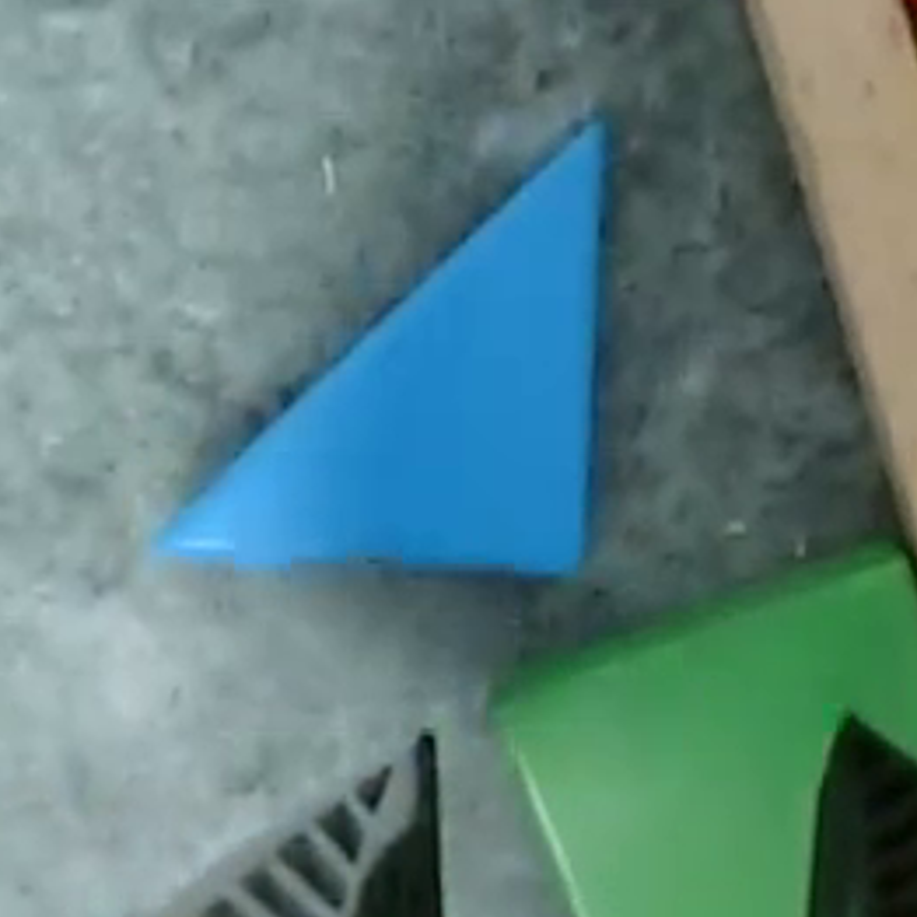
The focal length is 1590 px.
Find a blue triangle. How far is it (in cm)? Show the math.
Pixel: (435, 449)
Edges: (374, 330), (582, 548)
Apparent size = sqrt((582 - 374)^2 + (548 - 330)^2) = 301 px
Real size ≈ 2.2 cm
Distance from the camera = focal length * real size / apparent size = 1590 * 2.2 / 301 = 11.6 cm
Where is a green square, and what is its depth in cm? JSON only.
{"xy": [670, 747], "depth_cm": 12.1}
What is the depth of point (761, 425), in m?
0.120
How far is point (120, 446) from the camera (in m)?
0.120
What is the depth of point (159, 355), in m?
0.118
